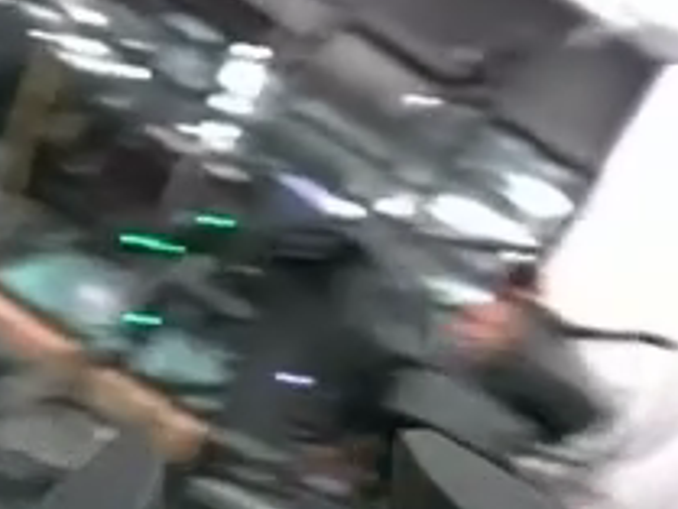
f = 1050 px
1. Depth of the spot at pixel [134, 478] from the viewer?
Roughly 9.0 centimeters.
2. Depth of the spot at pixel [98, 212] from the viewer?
Roughly 457.7 centimeters.
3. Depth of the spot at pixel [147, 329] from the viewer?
Roughly 239.0 centimeters.
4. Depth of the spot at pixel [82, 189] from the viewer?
Roughly 455.9 centimeters.
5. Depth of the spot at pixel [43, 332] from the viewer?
Roughly 198.2 centimeters.
